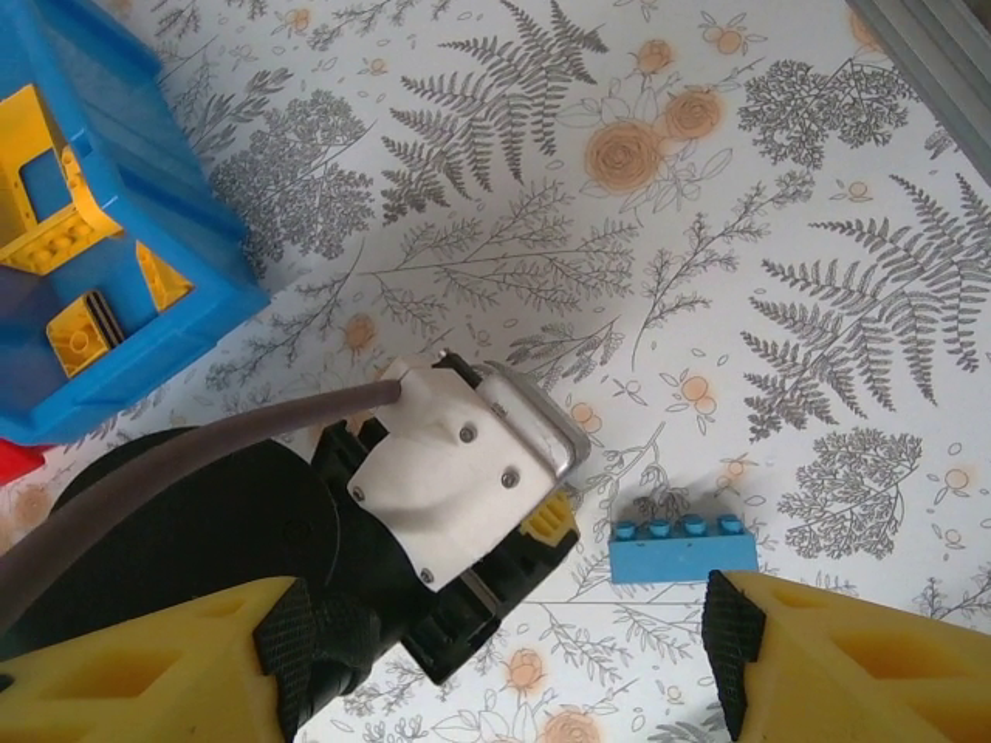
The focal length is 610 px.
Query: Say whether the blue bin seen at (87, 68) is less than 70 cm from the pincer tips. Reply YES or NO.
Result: YES.
